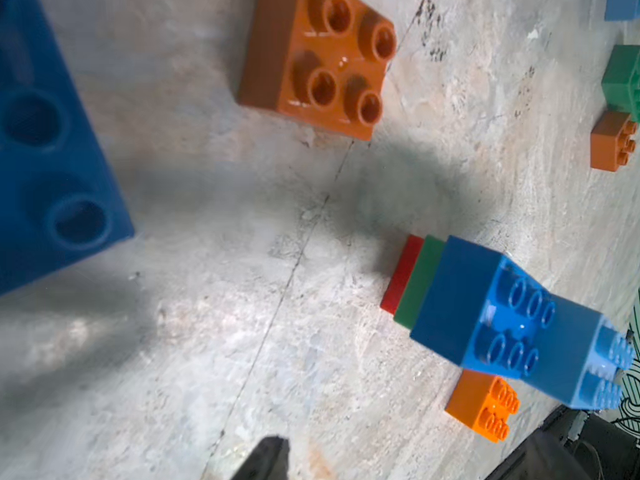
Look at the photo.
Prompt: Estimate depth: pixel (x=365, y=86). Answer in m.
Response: Maybe 0.109 m.

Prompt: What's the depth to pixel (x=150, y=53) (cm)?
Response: Maybe 10.0 cm.

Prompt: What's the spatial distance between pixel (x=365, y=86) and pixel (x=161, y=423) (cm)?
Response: That's roughly 10.2 cm.

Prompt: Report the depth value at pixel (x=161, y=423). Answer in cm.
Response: Depth: 12.9 cm.

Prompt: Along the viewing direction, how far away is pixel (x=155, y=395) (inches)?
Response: Maybe 4.9 in.

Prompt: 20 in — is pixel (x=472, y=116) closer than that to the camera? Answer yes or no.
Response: yes

